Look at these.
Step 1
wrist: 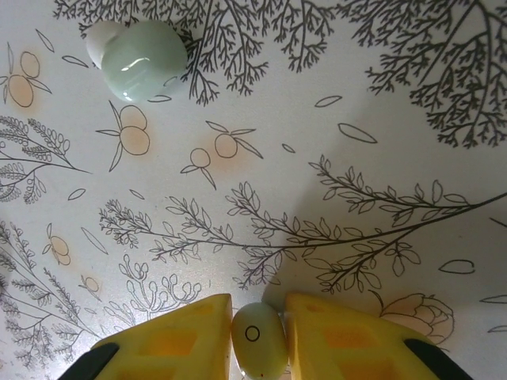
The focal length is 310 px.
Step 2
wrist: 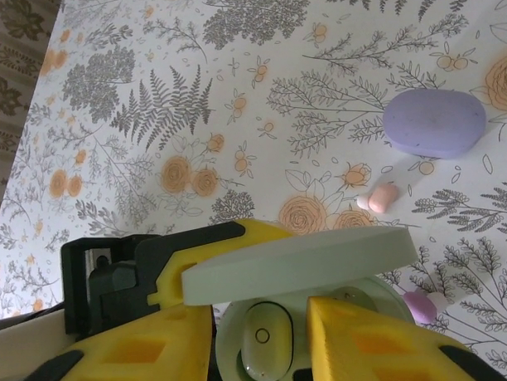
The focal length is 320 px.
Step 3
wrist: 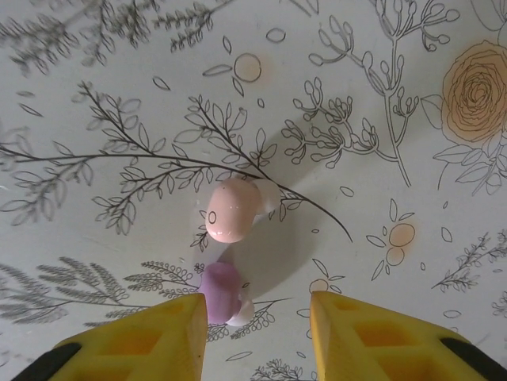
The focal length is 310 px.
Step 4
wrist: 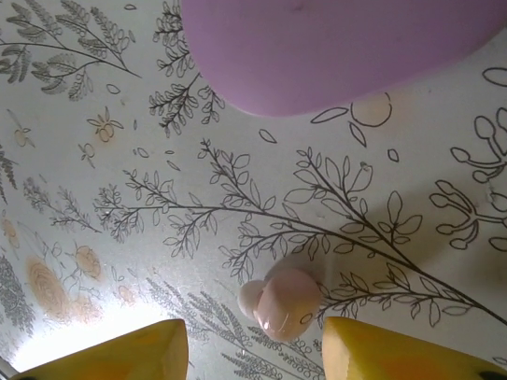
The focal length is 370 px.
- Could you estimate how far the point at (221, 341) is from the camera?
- 0.134 m
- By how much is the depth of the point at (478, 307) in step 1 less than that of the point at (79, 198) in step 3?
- 0.025 m
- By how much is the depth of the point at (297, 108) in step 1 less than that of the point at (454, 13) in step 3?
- 0.041 m
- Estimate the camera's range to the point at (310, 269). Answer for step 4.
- 0.103 m
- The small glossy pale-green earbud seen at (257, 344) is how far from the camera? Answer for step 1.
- 0.084 m
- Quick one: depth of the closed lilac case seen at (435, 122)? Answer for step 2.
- 0.199 m
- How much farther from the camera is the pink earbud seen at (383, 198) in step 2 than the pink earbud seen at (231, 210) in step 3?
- 0.124 m
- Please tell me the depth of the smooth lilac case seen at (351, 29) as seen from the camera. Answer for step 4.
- 0.053 m
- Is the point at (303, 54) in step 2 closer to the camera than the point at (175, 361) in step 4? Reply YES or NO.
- NO
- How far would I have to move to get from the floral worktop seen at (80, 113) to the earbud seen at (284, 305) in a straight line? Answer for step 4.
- 0.103 m
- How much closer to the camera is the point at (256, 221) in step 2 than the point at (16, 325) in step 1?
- 0.052 m
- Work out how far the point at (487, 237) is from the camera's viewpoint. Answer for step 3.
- 0.146 m
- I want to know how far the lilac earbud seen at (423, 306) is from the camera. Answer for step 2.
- 0.198 m
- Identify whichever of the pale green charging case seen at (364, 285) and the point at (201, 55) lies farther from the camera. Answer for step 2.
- the point at (201, 55)
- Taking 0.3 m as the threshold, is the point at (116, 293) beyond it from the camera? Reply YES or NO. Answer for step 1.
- NO
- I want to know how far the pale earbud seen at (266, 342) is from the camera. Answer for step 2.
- 0.092 m
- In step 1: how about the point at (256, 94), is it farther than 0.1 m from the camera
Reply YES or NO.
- NO
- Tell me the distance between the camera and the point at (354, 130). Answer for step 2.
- 0.251 m
